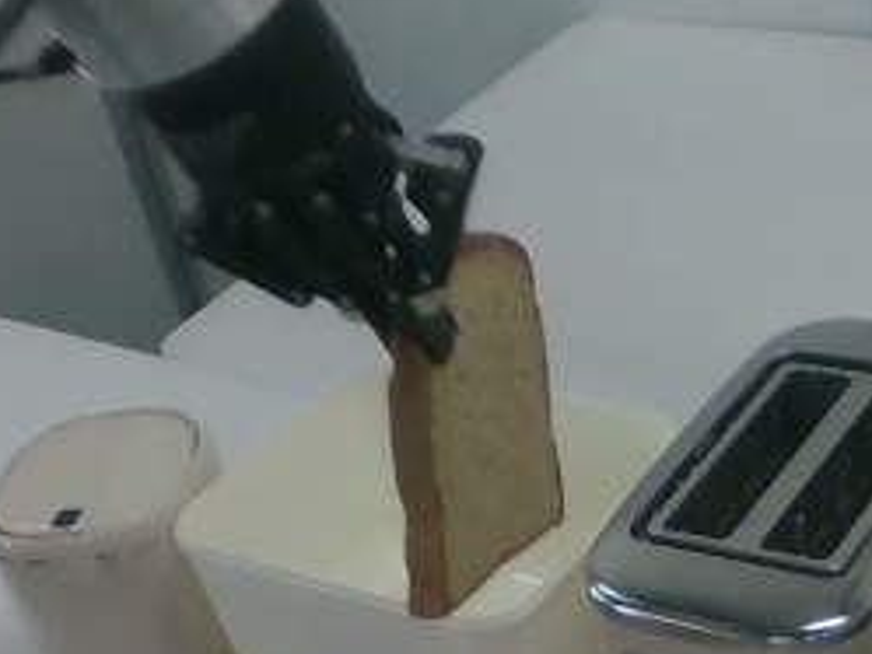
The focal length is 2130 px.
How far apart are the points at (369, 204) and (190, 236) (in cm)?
7.9
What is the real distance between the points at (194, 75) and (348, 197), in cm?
7.9
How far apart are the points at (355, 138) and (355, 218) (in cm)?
3.6
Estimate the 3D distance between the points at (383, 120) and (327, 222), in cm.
4.3
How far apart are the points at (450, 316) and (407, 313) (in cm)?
2.2
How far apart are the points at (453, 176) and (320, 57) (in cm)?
6.4
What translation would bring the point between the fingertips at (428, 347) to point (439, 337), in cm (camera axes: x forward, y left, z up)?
-1.8, -0.5, 0.3
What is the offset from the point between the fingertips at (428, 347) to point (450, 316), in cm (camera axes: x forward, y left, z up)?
-1.4, -0.9, 1.2
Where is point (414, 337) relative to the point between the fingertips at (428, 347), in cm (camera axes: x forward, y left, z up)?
-2.1, 0.5, 0.3
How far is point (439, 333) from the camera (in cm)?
82.4
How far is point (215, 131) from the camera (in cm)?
71.8
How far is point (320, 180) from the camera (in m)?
0.760
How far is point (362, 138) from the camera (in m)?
0.744
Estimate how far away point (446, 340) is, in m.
0.826
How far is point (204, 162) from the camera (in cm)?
73.1
